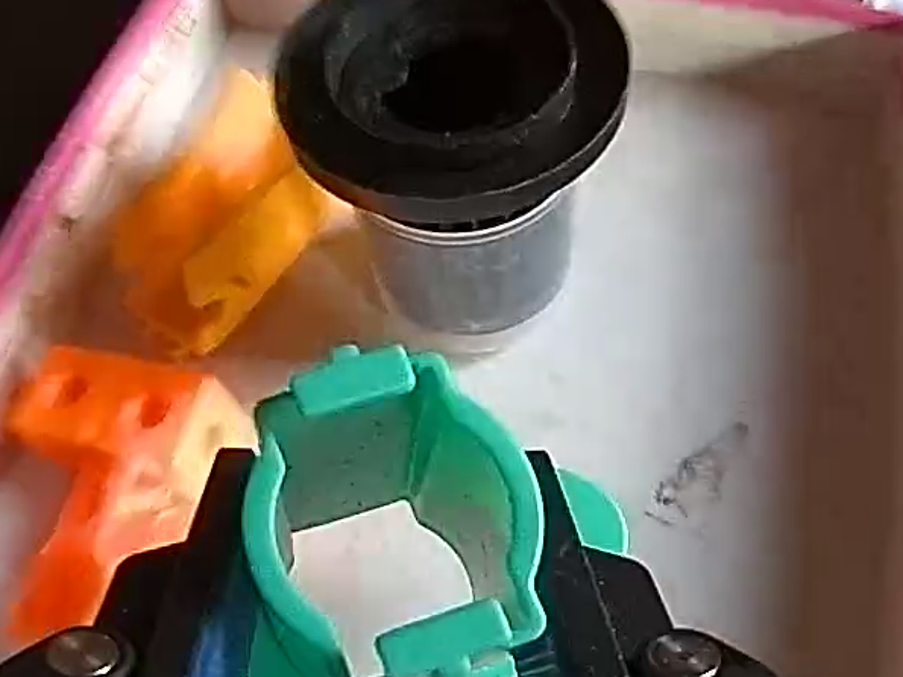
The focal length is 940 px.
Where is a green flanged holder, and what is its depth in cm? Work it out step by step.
Location: (472, 474)
Edges: (245, 545), (541, 545)
Span in the image = 541 - 245 = 296 px
Actual span ≈ 3.0 cm
Distance from the camera = focal length · actual span / span in the image = 940 · 3.0 / 296 = 9.5 cm
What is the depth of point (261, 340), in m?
0.196
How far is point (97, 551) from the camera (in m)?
0.146
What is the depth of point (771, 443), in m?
0.168
